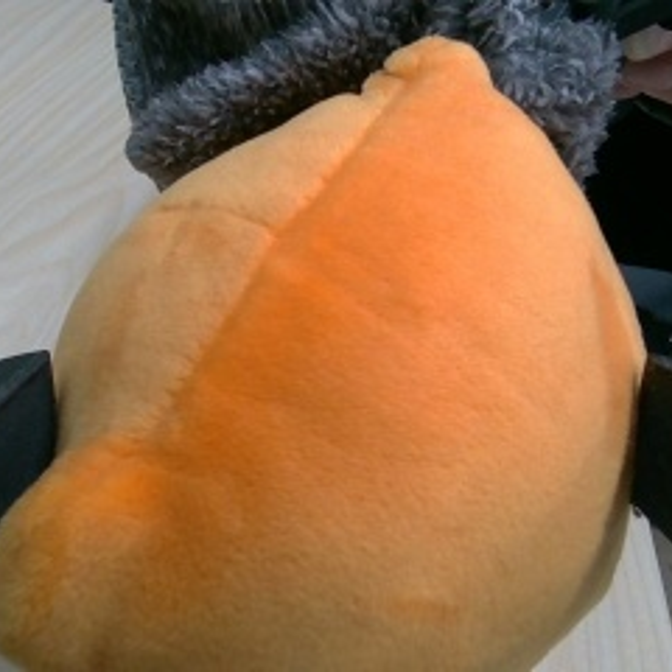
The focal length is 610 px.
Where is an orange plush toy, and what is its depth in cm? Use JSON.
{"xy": [354, 365], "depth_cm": 6.8}
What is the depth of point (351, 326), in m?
0.069
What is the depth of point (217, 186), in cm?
7.9
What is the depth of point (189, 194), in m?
0.080
